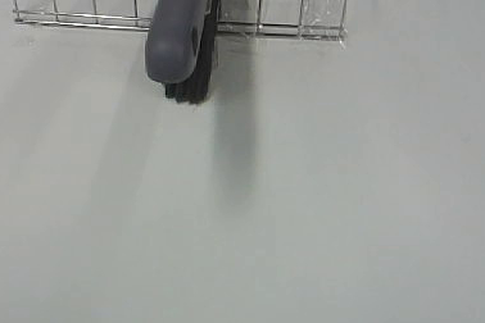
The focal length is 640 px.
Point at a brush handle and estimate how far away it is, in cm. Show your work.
Pixel: (184, 5)
Edges: (157, 2), (206, 14)
Span in the image = sqrt((206 - 157)**2 + (14 - 2)**2) = 50 px
Physical span ~ 2.8 cm
Distance from the camera = focal length * physical span / span in the image = 640 * 2.8 / 50 = 35.8 cm
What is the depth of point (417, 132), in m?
0.489
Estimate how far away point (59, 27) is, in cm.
58.6
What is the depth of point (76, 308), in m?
0.396
